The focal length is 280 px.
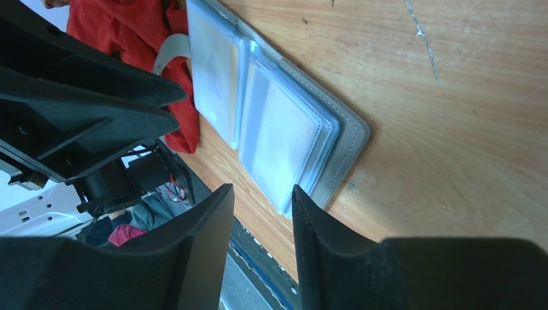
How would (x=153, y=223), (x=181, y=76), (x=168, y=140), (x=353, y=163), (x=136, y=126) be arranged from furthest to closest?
1. (x=153, y=223)
2. (x=168, y=140)
3. (x=181, y=76)
4. (x=136, y=126)
5. (x=353, y=163)

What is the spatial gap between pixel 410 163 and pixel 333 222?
0.142 feet

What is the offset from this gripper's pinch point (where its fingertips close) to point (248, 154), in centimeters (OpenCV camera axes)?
(-1.0, -1.9, 4.3)

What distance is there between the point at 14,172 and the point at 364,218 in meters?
0.20

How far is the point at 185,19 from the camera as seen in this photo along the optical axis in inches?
8.12

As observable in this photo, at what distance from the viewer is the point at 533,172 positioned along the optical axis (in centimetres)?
7.8

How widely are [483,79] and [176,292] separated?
0.325ft

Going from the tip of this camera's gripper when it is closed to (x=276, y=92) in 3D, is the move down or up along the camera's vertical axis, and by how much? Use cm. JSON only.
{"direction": "up", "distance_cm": 5.0}

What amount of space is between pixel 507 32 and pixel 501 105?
0.02m

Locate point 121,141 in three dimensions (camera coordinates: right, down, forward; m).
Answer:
(-0.094, -0.008, 0.173)

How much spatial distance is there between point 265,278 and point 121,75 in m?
0.28

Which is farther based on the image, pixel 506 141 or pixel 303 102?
pixel 303 102

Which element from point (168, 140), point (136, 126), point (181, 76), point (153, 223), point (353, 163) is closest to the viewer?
point (353, 163)

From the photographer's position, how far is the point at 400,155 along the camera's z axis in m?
0.11

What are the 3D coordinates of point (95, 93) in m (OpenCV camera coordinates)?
(-0.098, -0.033, 0.153)

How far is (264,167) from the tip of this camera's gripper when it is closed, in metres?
0.04

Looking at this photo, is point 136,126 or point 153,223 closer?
point 136,126

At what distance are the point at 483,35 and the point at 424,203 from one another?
6.4 cm

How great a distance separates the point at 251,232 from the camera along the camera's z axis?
0.31 meters

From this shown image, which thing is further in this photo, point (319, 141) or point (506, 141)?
point (319, 141)

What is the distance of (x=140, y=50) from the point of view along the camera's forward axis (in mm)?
261

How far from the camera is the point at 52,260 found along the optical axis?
32mm

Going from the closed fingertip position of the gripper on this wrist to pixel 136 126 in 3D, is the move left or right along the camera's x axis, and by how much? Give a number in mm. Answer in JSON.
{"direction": "left", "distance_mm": 75}

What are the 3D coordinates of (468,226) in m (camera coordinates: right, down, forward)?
(0.072, 0.027, 0.101)

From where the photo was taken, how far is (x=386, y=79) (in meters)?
0.10

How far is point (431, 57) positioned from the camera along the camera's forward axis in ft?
0.29

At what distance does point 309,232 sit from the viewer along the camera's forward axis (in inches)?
3.28
